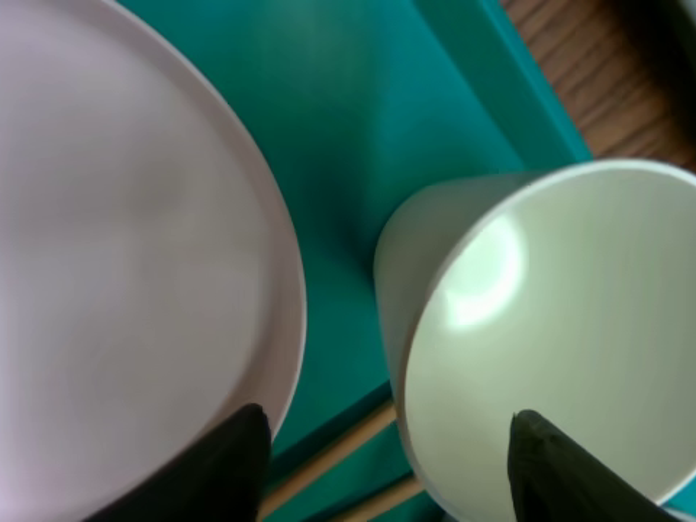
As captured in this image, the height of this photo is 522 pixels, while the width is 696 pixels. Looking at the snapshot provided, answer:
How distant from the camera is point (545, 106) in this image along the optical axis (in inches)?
5.52

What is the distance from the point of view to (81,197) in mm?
147

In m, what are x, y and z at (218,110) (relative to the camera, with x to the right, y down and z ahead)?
(-0.036, -0.042, 0.137)

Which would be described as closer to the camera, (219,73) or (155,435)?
(219,73)

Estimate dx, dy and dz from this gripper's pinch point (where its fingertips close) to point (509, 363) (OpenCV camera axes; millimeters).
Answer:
(43, -2, 50)

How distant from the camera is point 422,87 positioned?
0.488 ft

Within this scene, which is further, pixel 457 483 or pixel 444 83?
pixel 444 83

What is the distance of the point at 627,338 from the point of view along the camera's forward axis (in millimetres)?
112

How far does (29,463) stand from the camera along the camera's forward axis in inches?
6.64

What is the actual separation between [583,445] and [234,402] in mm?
113

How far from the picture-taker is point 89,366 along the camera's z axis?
0.533ft

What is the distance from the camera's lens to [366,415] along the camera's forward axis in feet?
0.586

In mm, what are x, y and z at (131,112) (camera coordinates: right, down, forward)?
(-62, -43, 141)

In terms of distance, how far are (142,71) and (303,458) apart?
0.466 ft

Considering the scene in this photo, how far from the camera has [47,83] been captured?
0.448ft

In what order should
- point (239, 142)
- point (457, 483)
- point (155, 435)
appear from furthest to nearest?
point (155, 435) → point (239, 142) → point (457, 483)

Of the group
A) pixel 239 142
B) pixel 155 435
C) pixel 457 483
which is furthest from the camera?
pixel 155 435

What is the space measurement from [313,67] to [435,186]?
5.3 centimetres

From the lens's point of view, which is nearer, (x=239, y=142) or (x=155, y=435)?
(x=239, y=142)

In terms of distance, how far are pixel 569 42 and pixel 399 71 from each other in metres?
0.059

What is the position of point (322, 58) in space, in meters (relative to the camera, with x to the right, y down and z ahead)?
(-0.007, -0.062, 0.145)

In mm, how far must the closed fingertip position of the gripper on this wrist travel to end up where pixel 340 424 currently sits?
89

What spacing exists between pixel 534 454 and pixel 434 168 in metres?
0.101

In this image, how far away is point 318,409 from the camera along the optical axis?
176mm

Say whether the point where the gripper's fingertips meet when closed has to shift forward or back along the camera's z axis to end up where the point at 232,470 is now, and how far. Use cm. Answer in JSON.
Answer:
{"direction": "back", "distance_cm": 1.8}

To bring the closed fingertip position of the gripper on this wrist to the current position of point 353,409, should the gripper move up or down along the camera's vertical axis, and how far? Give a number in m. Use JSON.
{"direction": "down", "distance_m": 0.022}

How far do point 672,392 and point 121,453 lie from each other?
0.172 m
